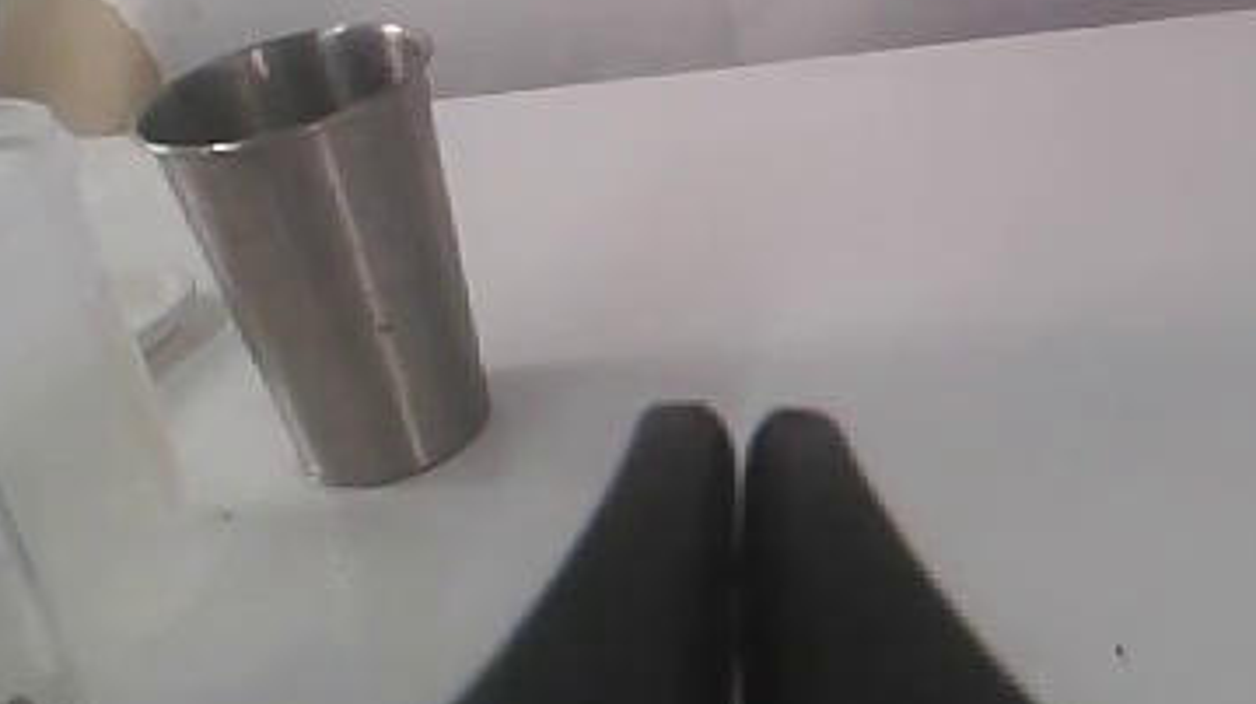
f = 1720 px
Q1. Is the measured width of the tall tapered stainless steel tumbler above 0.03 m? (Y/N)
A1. Y.

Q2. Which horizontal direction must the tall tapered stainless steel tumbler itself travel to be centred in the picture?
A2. Right.

